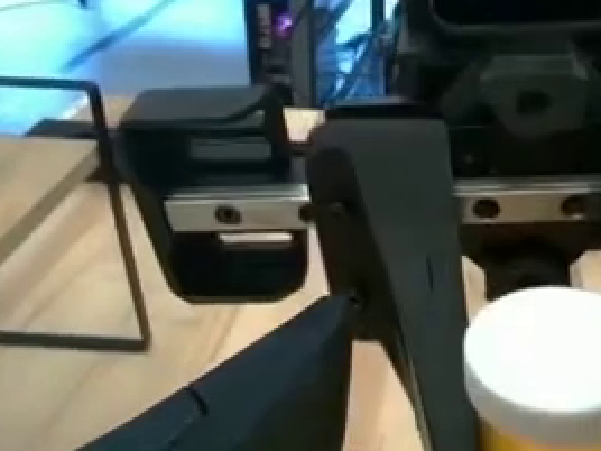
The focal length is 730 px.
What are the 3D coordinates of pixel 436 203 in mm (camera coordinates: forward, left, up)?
(136, -26, 4)

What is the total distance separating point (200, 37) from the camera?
348.0cm

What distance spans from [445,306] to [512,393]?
3.8 cm

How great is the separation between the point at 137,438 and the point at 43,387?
0.44m

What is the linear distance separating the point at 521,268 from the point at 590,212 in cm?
2.4

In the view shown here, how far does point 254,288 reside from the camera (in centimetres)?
19.3

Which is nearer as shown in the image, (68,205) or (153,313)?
(153,313)

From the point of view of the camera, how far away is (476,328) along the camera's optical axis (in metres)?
0.10

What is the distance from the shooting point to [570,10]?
0.15m

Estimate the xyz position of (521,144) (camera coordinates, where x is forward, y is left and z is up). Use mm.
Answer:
(158, -50, 18)

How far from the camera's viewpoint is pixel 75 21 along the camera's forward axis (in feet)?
12.26

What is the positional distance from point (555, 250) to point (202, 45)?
3.36 meters

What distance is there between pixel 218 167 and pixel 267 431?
0.11 m

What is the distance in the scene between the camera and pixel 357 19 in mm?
2945

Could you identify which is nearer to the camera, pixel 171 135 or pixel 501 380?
pixel 501 380

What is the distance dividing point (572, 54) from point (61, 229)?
546 millimetres

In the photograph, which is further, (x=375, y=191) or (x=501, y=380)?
(x=375, y=191)

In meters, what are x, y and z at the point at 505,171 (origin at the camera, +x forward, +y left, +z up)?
(0.163, -0.048, 0.012)

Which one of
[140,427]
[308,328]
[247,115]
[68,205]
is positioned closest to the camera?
[140,427]

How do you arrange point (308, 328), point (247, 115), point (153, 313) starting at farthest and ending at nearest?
point (153, 313) > point (247, 115) > point (308, 328)

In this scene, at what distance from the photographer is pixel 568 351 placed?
0.09 m

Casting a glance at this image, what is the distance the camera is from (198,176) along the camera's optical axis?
0.18m

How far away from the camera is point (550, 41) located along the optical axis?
15.7 centimetres
